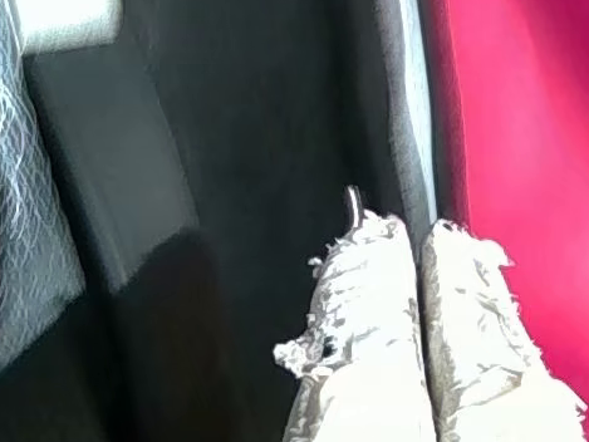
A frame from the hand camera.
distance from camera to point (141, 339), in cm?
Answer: 21.8 cm.
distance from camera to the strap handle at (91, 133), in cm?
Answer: 21.1 cm.
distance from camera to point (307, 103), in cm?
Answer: 26.6 cm.
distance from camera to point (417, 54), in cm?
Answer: 26.8 cm.
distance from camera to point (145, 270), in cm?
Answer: 21.8 cm.
